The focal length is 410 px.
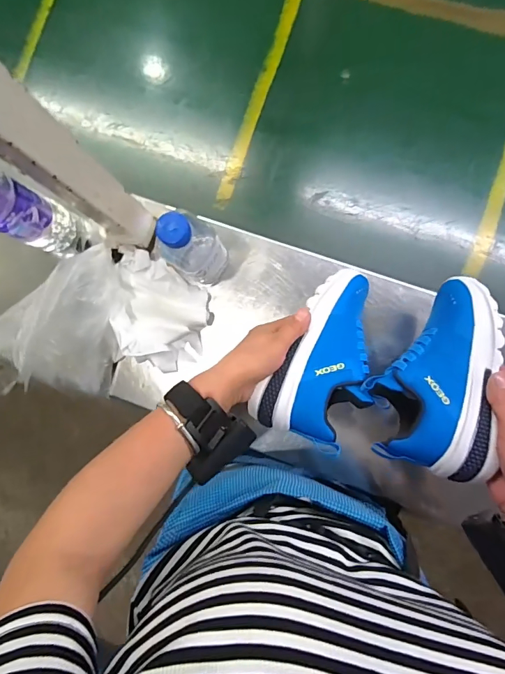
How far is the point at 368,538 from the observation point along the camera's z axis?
383mm

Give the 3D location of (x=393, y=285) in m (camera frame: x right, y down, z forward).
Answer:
(0.180, -0.067, 0.524)

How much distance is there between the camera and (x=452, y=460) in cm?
36.1

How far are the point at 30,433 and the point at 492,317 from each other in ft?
4.350

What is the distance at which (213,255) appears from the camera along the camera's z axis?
0.460 meters

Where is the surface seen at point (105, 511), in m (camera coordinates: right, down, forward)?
(-0.103, 0.123, 0.288)

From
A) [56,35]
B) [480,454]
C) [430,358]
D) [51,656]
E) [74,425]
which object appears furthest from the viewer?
[74,425]

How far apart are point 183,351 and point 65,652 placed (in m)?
0.363

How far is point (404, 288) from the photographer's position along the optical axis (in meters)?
0.524

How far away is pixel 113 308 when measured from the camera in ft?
1.681

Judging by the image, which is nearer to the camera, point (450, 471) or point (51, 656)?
point (51, 656)

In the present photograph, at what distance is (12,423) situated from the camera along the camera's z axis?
50.18 inches

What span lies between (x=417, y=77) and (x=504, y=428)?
2.952ft

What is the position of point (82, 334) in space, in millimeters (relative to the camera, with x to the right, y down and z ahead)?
(-211, -3, 508)

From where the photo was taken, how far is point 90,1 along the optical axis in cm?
60.7

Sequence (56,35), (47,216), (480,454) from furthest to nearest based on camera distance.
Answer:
1. (56,35)
2. (47,216)
3. (480,454)

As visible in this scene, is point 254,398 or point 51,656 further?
point 254,398

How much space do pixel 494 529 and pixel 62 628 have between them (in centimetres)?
35.6

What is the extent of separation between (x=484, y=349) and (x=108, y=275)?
1.385ft

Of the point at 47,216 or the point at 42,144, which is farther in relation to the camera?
the point at 47,216

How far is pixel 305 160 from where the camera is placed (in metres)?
1.170

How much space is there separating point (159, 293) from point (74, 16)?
17.53 inches

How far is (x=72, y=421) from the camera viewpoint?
128.0 centimetres
